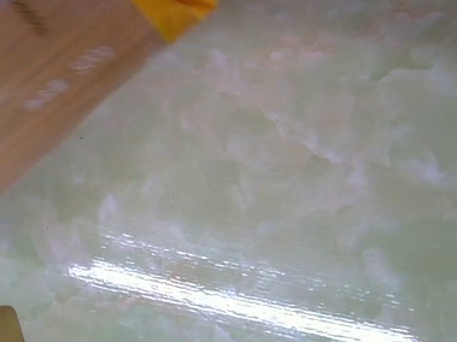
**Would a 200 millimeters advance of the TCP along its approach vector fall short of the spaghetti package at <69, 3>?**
No.

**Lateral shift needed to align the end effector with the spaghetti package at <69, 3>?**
I'd say 2.1 inches left.

